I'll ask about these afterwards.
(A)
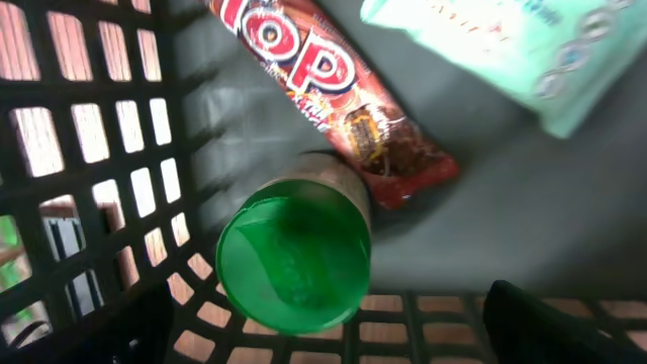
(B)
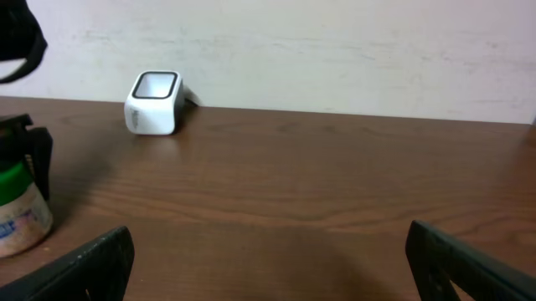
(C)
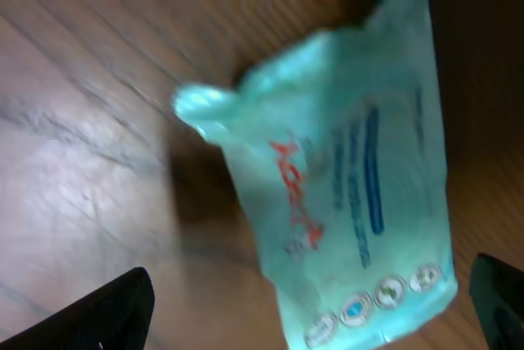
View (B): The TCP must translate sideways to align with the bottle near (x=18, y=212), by 9 inches left.
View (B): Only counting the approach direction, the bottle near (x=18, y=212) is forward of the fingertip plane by 5 inches.
